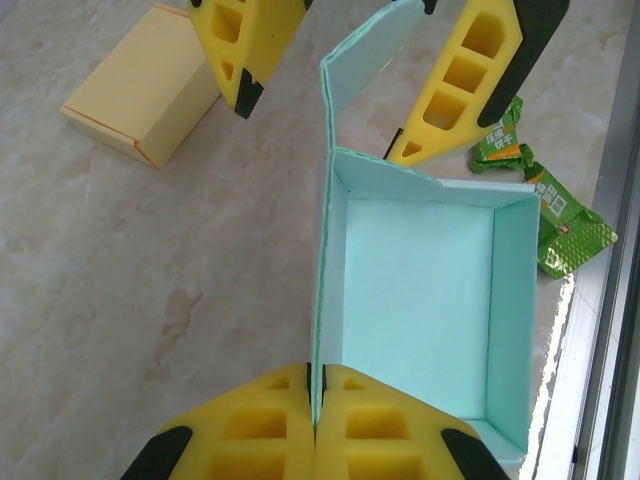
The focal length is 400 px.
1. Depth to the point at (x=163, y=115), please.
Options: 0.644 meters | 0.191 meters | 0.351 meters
0.351 meters
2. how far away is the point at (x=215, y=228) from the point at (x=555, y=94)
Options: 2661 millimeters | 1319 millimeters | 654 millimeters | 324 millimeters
324 millimeters
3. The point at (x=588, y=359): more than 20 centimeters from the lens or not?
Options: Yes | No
Yes
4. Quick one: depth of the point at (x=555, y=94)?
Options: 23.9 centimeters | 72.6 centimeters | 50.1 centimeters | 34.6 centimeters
34.6 centimeters
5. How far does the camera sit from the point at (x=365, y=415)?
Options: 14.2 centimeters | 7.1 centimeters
7.1 centimeters
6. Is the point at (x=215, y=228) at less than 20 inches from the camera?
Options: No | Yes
Yes
